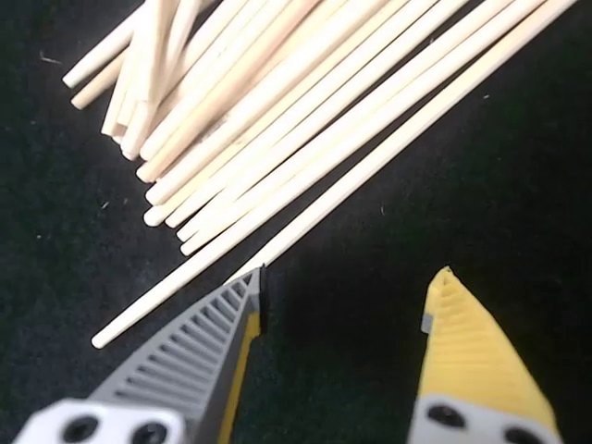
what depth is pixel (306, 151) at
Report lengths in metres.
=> 0.134
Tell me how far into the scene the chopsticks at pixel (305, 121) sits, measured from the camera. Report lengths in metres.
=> 0.134
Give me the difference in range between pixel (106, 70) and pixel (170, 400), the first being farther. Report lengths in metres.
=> 0.061
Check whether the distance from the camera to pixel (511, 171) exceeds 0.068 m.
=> yes
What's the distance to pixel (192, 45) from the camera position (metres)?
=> 0.135
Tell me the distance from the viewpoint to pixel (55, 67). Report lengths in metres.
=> 0.147
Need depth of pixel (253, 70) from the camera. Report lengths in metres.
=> 0.132
